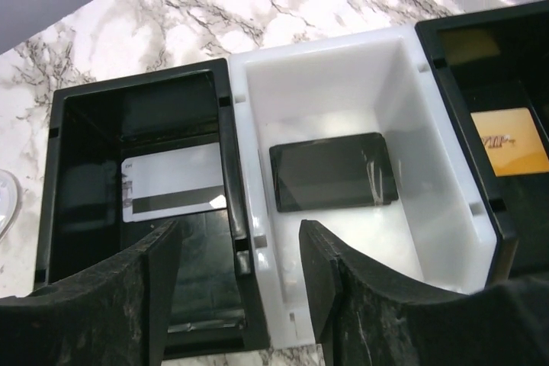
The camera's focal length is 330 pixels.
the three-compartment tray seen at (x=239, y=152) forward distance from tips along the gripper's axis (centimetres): 5.6
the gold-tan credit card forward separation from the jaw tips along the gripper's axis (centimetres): 10.4
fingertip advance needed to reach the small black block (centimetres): 9.1
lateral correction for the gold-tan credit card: right
